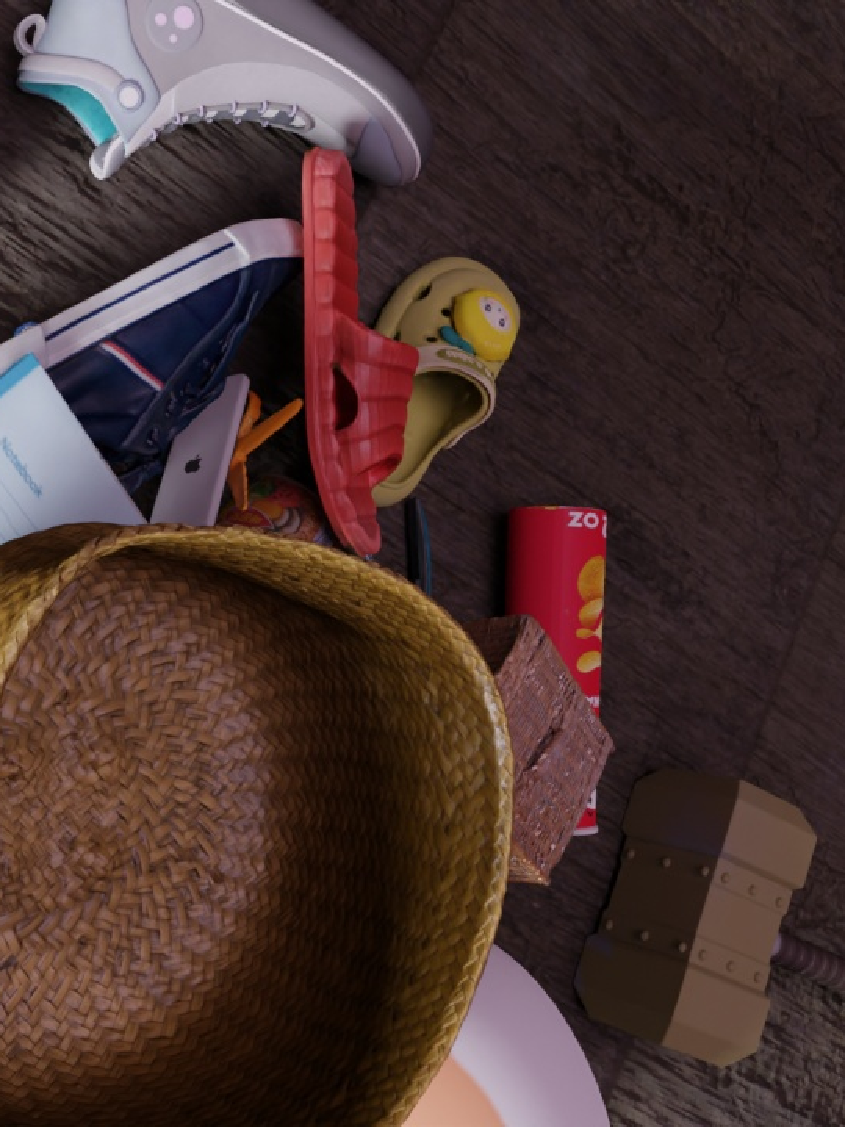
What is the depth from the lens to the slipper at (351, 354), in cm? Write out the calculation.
Edges: (346, 157), (351, 551)
Physical span parallel to the image plane ≈ 23.7 cm
Apparent span = √((351 - 346)² + (551 - 157)²) = 394 px
Focal length ≈ 1440 px
Depth = focal length · physical span / apparent span = 1440 · 23.7 / 394 = 86.6 cm
